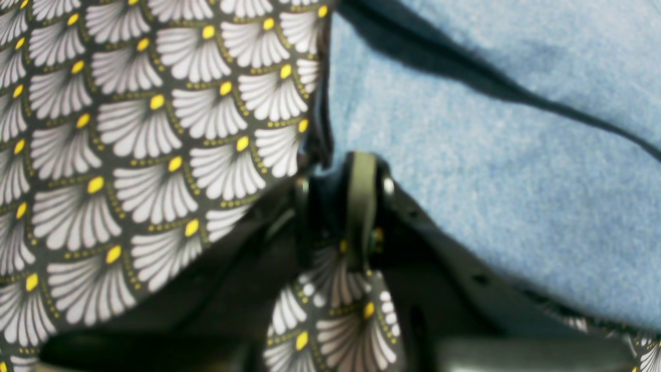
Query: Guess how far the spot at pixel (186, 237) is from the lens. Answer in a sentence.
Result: In this image, the depth of the spot at pixel (186, 237) is roughly 109 millimetres.
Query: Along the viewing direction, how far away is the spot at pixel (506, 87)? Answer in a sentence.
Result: The depth of the spot at pixel (506, 87) is 137 millimetres.
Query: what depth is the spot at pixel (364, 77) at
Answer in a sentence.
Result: The spot at pixel (364, 77) appears at a camera distance of 131 millimetres.
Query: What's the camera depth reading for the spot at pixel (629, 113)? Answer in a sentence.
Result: The spot at pixel (629, 113) is at a depth of 133 millimetres.
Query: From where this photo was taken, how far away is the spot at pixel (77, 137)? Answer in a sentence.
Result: The image puts the spot at pixel (77, 137) at a depth of 113 millimetres.
